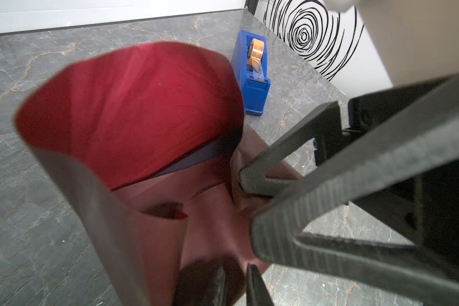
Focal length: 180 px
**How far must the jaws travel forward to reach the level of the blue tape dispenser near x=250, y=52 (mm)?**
333 mm

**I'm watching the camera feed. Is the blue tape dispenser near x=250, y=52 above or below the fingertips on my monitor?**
above

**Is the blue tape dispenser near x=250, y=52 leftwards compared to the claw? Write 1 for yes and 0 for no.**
0

